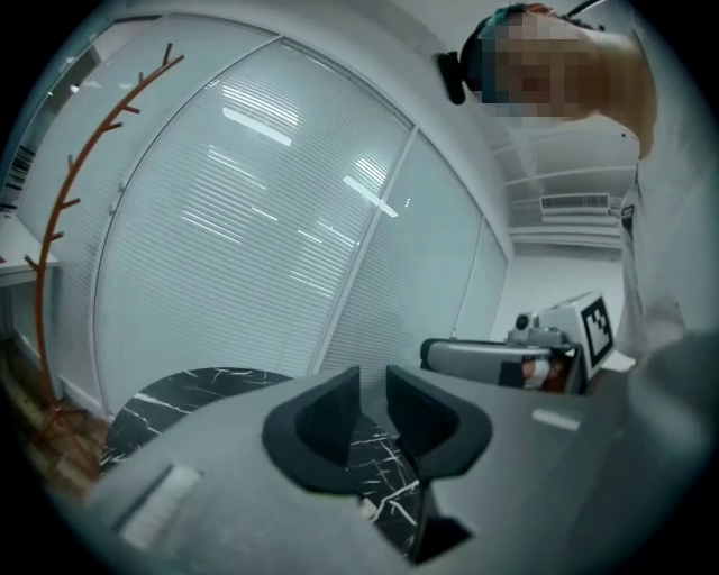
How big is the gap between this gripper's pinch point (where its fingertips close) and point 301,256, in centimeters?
68.6

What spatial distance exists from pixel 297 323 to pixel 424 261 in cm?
86.4

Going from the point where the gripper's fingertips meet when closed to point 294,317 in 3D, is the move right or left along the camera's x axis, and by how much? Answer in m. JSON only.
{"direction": "left", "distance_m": 0.308}

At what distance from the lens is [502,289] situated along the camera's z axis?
1.99 m

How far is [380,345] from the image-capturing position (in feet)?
3.28

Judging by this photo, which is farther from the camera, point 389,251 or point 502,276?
point 502,276

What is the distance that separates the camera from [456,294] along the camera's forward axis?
1345mm

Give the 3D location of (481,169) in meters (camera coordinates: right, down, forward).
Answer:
(1.310, -1.282, 1.394)

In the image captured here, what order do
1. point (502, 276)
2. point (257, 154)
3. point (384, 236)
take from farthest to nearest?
point (502, 276)
point (384, 236)
point (257, 154)

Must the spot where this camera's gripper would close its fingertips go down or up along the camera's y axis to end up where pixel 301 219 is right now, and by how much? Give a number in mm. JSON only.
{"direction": "up", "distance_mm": 346}

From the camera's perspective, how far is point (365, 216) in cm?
83.1

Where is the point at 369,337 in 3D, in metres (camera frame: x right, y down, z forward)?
(0.047, 0.294, 0.950)

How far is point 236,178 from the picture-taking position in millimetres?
526

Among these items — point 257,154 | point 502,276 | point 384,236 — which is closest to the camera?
point 257,154

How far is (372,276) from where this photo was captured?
905 mm

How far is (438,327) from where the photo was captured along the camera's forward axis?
4.193ft

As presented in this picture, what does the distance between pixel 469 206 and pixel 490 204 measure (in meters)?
0.56

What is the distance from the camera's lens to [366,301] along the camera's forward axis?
90.9 cm

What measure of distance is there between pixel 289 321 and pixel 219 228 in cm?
49.0

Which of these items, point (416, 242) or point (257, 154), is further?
point (416, 242)

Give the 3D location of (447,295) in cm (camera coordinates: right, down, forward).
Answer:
(69.8, 7.5, 127.7)

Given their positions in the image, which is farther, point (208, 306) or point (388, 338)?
point (388, 338)

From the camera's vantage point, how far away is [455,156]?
1157 millimetres

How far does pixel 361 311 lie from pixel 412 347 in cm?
54.7

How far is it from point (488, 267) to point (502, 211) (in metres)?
0.91

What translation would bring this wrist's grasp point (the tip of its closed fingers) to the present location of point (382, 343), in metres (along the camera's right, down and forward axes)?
(0.125, 0.295, 0.899)

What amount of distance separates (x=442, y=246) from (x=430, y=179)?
0.50 m
